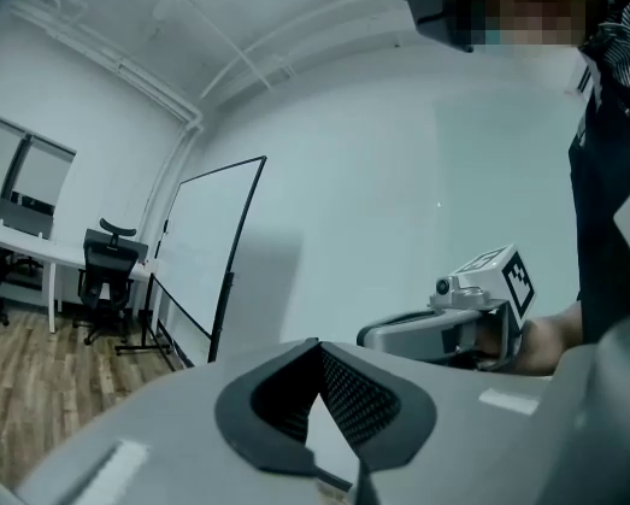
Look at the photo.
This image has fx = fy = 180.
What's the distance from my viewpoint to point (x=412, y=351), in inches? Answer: Depth: 4.6 inches.
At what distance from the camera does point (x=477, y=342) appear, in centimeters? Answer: 11.5 centimeters or so.
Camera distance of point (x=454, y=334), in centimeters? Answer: About 11.5 centimeters from the camera.
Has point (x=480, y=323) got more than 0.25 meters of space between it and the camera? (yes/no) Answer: no
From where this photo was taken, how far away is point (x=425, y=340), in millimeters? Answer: Depth: 116 millimeters.
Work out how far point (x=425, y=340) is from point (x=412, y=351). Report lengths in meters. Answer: Close to 0.013 meters.
